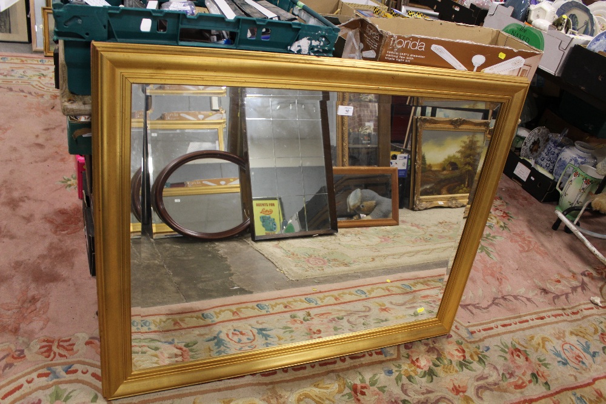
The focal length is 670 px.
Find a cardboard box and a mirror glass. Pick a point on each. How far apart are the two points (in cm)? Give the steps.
Cardboard box: at (441, 45), depth ≈ 178.2 cm
Mirror glass: at (282, 204), depth ≈ 191.2 cm
Difference across the image ≈ 60.6 cm
Depth difference = 191.2 − 178.2 = 13.0 cm
Straight-line distance = √(difference across the image² + depth difference²) = √(60.6² + 13.0²) = 62.0 cm
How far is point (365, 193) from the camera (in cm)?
194.1
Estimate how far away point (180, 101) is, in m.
1.63
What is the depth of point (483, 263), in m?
2.68
